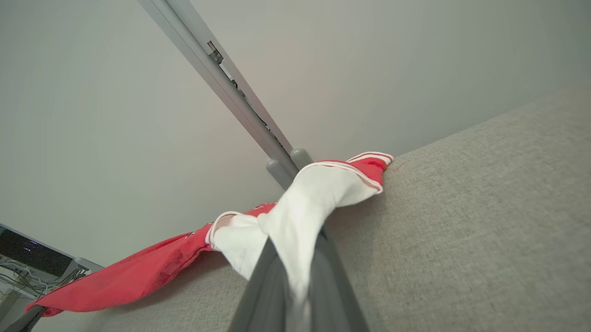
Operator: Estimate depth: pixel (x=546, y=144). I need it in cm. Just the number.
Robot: 13.3
